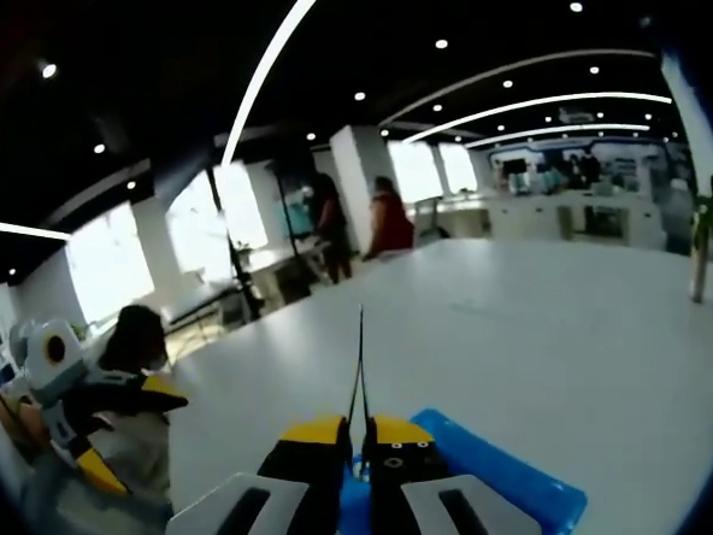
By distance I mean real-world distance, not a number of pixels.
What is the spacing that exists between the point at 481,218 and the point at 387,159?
77.07 inches

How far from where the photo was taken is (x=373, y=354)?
40.5 centimetres

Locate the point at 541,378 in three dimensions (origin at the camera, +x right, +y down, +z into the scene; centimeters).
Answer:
(23.2, 13.3, 23.4)

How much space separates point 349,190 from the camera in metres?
4.142

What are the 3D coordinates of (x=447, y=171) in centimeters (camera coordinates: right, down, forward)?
(199.4, -214.7, 512.9)

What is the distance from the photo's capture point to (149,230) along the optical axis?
3060 millimetres

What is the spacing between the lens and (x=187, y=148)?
0.691 metres

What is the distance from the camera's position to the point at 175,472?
0.189m

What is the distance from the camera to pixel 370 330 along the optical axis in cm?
49.0

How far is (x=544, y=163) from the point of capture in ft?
12.721

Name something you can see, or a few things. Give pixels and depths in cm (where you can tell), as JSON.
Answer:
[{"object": "thin tweezers", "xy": [360, 351]}, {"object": "container", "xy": [504, 477], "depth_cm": 10.7}]

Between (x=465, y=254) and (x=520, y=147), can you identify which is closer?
(x=465, y=254)

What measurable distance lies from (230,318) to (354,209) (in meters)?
2.778

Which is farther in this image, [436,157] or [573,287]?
[436,157]

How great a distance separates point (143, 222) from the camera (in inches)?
117.58

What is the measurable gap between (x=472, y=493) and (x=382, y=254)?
1.785 meters

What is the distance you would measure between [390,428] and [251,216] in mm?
4377

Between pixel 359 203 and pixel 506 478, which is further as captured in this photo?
pixel 359 203
